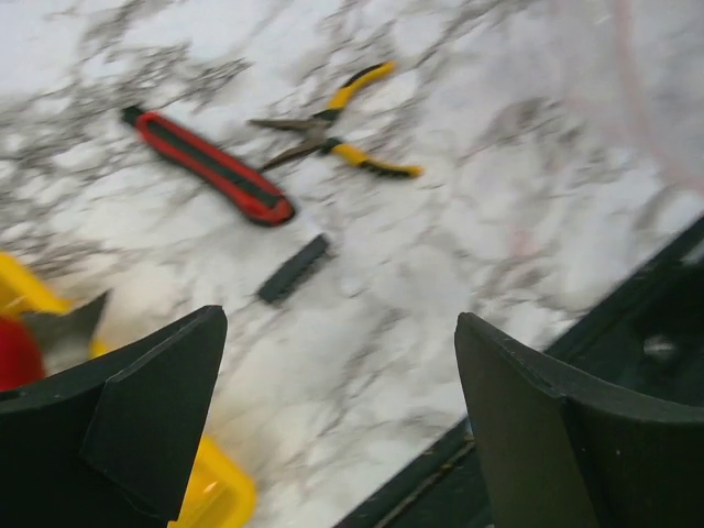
1. How far off are the gripper fingertips from the tomato at pixel (20, 354)? Reply in plain English.
Close to 23.1 cm.
2. The yellow tray at pixel (218, 501) closer than 40 cm to the fingertips?
Yes
